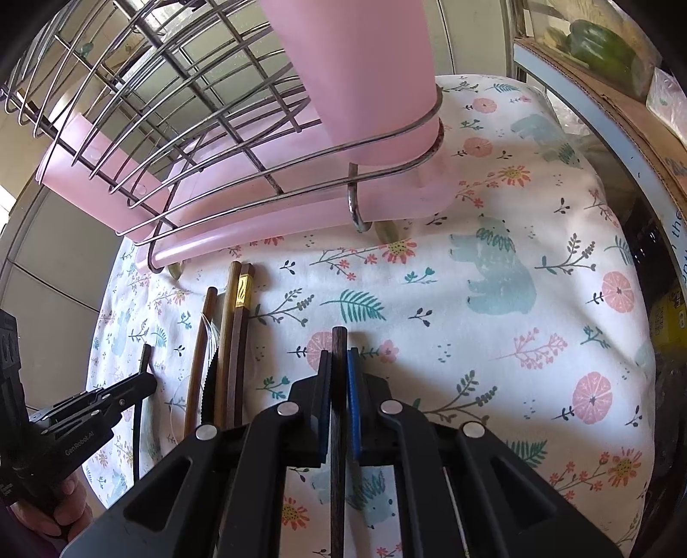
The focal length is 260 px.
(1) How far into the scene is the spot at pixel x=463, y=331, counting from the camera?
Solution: 110 mm
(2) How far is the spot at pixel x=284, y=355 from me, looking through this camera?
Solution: 137 mm
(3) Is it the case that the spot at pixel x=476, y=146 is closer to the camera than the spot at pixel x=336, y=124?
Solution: no
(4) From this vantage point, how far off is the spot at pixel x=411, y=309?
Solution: 124 mm
